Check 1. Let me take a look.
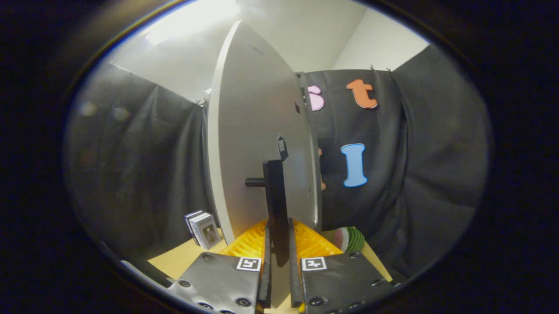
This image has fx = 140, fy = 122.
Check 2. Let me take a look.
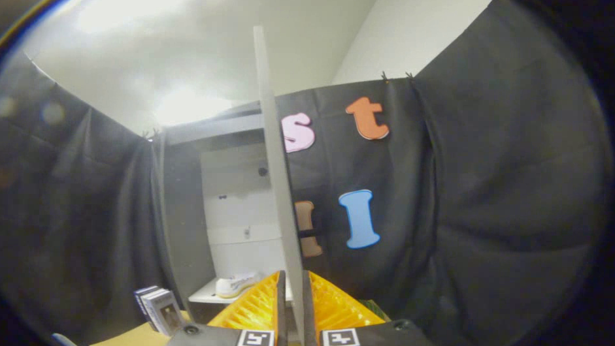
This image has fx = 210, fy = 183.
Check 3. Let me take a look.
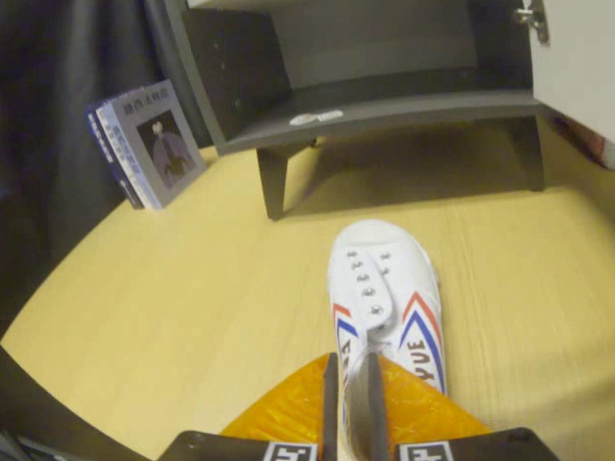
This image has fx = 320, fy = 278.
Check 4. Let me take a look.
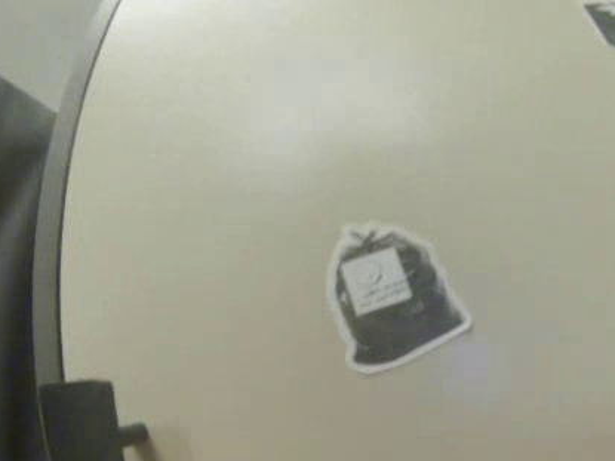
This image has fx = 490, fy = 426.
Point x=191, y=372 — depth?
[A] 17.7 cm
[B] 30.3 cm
[A] 17.7 cm

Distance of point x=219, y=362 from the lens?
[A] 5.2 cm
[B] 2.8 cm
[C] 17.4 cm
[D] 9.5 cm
[C] 17.4 cm

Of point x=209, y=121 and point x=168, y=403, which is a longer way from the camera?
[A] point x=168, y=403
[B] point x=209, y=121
[B] point x=209, y=121

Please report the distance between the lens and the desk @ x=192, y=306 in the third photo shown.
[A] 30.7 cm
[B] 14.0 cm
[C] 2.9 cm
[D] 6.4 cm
[A] 30.7 cm

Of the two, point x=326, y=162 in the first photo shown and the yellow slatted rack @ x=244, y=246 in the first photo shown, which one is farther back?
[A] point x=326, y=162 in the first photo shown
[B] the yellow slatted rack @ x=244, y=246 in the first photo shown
[A] point x=326, y=162 in the first photo shown

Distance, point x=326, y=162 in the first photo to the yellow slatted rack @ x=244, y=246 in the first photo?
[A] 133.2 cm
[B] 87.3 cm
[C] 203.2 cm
[B] 87.3 cm

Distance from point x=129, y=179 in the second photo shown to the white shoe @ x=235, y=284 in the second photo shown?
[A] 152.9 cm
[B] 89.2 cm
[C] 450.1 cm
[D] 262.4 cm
[B] 89.2 cm

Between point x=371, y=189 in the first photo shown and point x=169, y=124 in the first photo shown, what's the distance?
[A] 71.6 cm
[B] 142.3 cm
[B] 142.3 cm

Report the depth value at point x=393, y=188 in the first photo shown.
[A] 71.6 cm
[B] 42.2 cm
[A] 71.6 cm

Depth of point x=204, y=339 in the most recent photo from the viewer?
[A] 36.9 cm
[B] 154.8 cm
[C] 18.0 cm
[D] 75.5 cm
[C] 18.0 cm

